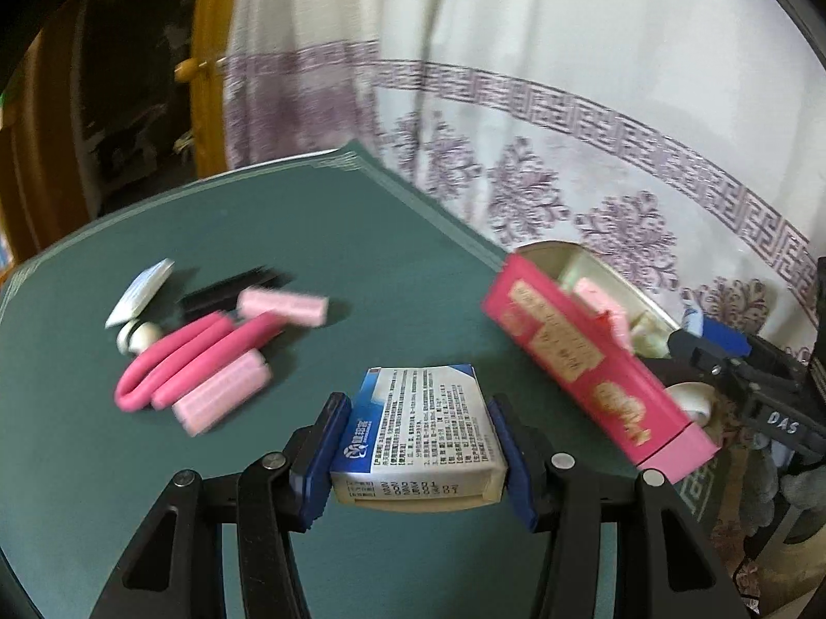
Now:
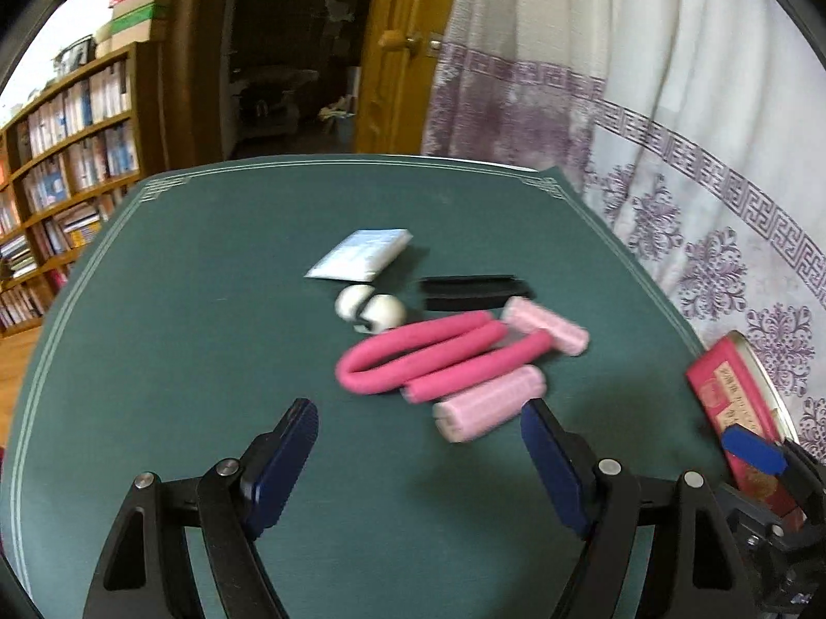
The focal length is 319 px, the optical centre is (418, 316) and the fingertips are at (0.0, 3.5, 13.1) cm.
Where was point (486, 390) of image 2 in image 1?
[207, 384]
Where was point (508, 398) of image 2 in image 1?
[225, 386]
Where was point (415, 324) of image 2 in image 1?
[159, 341]
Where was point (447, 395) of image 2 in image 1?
[181, 396]
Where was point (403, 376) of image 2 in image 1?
[150, 389]
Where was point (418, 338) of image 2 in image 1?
[159, 353]
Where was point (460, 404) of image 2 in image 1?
[185, 401]
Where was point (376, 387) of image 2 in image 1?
[136, 404]
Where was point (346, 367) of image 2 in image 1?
[118, 393]
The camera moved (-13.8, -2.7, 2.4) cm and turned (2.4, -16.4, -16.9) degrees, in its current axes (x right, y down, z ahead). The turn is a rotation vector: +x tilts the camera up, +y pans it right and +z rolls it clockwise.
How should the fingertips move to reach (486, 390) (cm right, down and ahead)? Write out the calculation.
Same point in image 1: (207, 384)
Lens distortion: too large to triangulate
Depth ≈ 18.8 cm
Right of the camera ≈ 4.1 cm
Down from the camera ≈ 4.5 cm
Offset = (right, down, depth) - fingertips = (4.1, 4.5, 18.8) - (0.0, 3.5, 13.1) = (4.1, 1.0, 5.7) cm
Between the fingers? no
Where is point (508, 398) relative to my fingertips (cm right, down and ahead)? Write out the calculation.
Same point in image 1: (225, 386)
Lens distortion: too large to triangulate
Depth ≈ 18.9 cm
Right of the camera ≈ 5.7 cm
Down from the camera ≈ 5.1 cm
Offset = (right, down, depth) - fingertips = (5.7, 5.1, 18.9) - (0.0, 3.5, 13.1) = (5.7, 1.6, 5.8) cm
Between the fingers? no
